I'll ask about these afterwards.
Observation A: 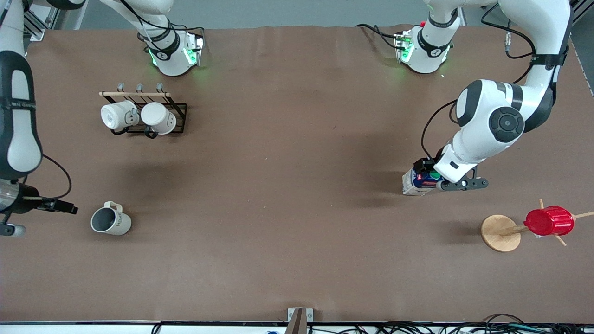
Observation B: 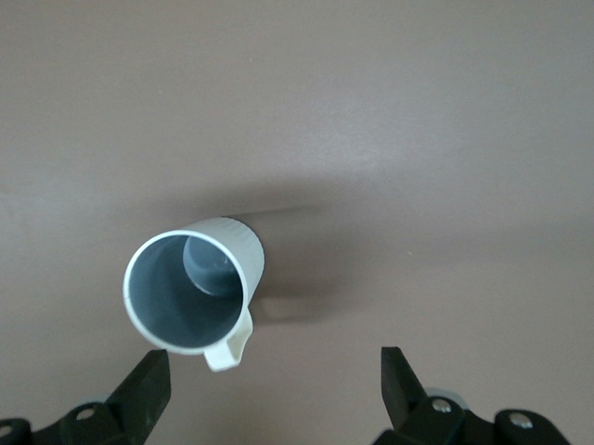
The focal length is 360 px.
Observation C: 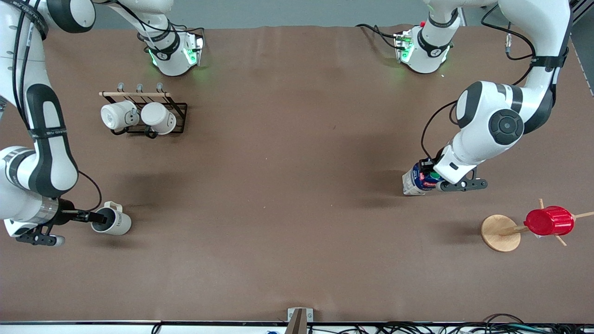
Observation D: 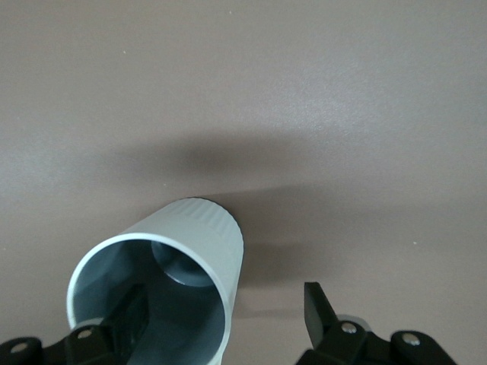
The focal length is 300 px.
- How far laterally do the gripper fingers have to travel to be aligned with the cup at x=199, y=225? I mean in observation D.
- Left by 1.6 centimetres.
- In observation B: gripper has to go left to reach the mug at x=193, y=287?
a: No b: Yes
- b
